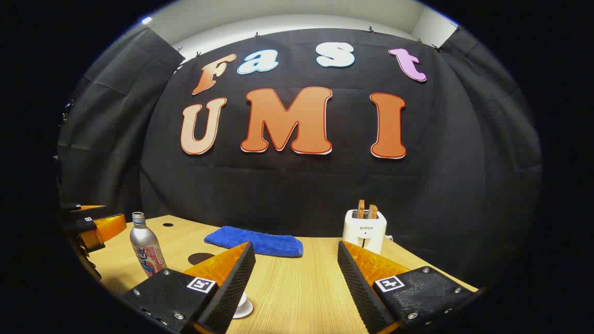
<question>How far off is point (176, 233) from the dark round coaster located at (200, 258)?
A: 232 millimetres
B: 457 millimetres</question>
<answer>A</answer>
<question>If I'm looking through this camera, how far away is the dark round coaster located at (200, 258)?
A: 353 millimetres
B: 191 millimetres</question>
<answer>A</answer>
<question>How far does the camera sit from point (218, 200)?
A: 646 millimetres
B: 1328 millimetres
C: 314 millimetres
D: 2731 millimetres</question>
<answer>A</answer>
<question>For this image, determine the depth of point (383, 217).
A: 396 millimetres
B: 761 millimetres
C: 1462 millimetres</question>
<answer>A</answer>
